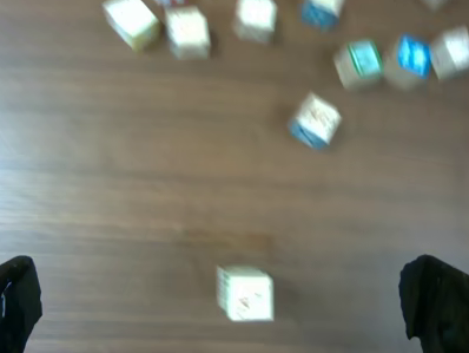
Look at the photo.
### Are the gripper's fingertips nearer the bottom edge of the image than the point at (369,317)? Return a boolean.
False.

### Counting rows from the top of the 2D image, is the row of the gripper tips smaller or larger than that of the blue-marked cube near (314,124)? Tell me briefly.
The row number is larger for the gripper tips.

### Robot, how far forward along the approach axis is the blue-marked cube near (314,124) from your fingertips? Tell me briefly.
Something like 9.3 inches.

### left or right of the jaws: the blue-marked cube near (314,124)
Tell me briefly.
Right, I think.

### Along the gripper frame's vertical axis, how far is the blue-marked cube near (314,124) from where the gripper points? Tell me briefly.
It's 2.4 inches down.

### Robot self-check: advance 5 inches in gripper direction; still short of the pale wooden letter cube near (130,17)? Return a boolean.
True

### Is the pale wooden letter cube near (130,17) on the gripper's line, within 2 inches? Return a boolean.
False

